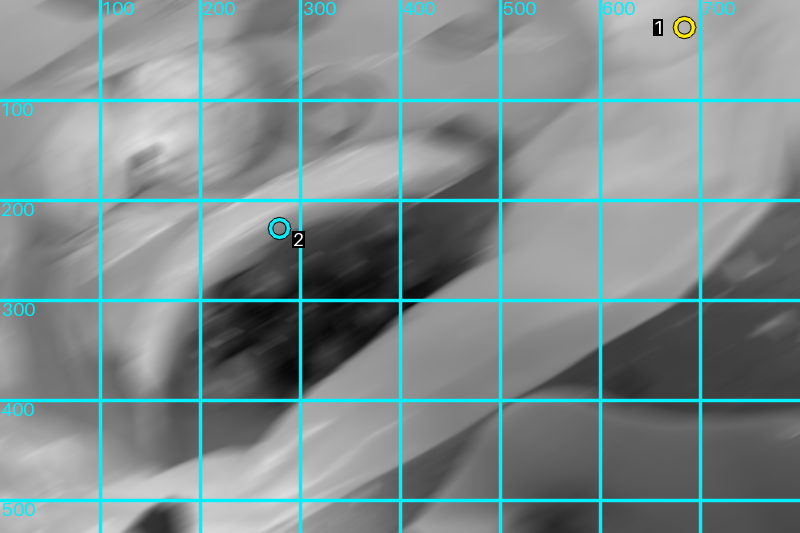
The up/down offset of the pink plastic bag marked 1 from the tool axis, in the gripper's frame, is 7 cm up.
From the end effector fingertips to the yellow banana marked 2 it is 15 cm.
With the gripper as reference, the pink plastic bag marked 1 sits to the right.
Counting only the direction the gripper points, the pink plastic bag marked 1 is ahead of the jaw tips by 10 cm.
